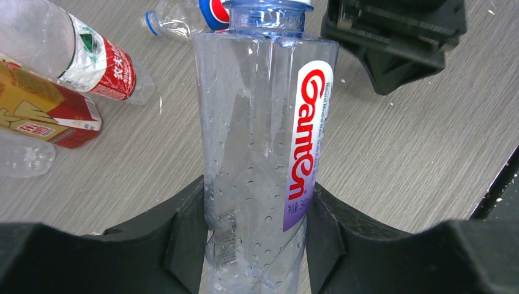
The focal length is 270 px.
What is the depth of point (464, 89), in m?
0.296
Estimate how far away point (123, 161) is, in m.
0.354
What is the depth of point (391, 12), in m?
0.175
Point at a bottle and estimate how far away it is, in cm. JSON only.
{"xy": [265, 65], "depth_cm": 8.1}
